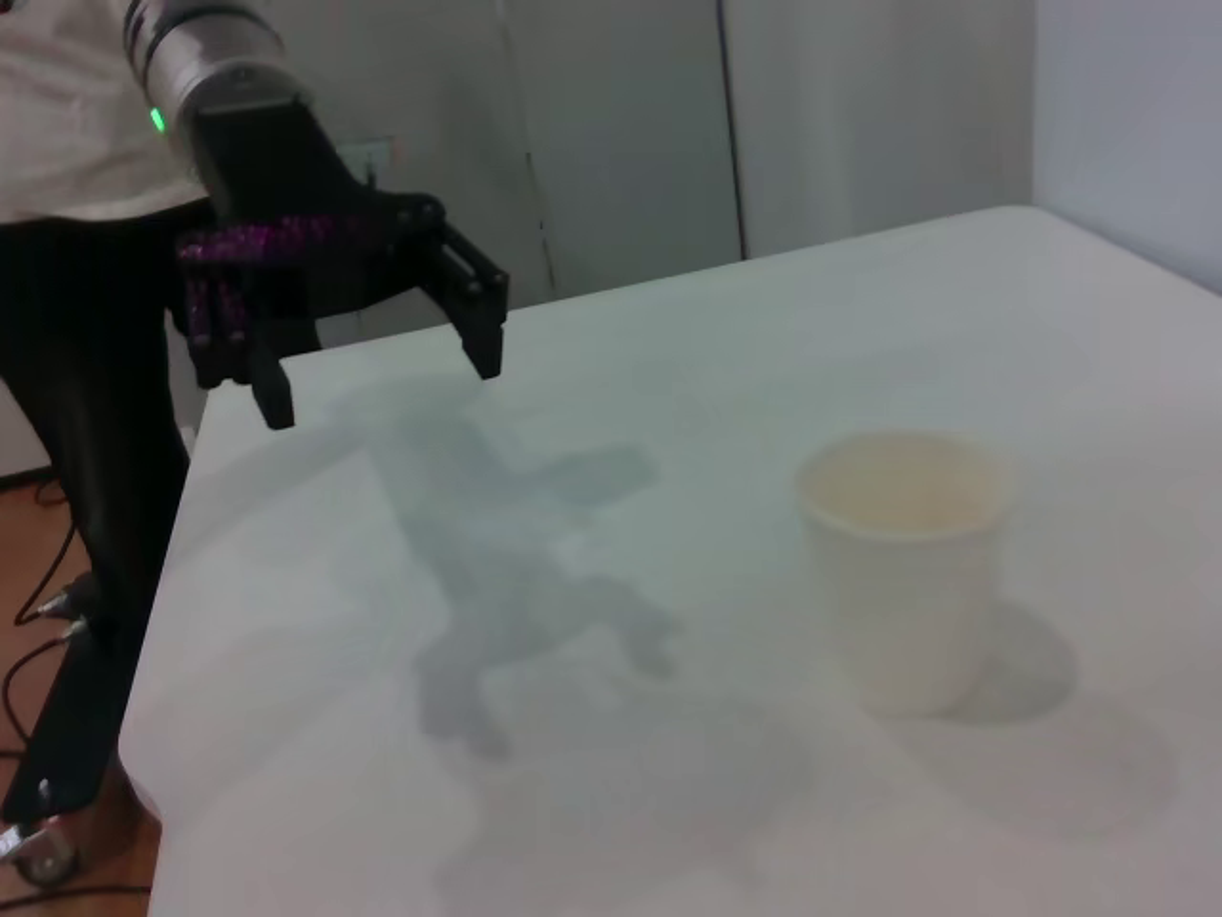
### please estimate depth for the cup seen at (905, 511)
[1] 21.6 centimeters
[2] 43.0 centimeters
2

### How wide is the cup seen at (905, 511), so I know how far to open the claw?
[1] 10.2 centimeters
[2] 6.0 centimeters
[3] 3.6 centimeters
2

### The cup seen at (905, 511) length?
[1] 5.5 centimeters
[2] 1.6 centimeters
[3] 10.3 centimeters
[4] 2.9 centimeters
3

